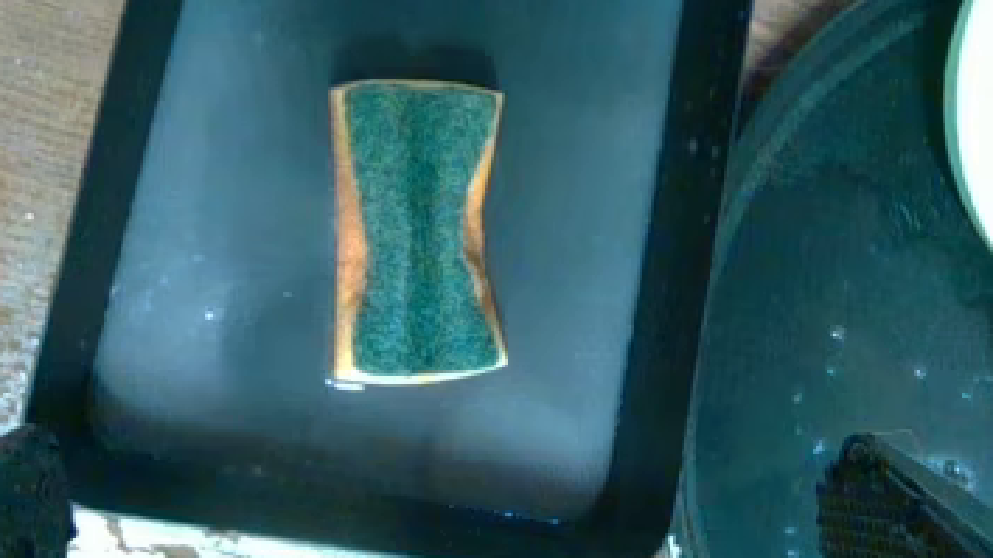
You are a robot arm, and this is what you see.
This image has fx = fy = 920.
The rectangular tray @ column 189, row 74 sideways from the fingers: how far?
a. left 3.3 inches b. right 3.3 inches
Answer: a. left 3.3 inches
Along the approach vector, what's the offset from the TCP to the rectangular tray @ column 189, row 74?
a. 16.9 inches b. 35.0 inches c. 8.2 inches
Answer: c. 8.2 inches
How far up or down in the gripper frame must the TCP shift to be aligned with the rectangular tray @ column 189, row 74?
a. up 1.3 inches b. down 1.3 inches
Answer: b. down 1.3 inches
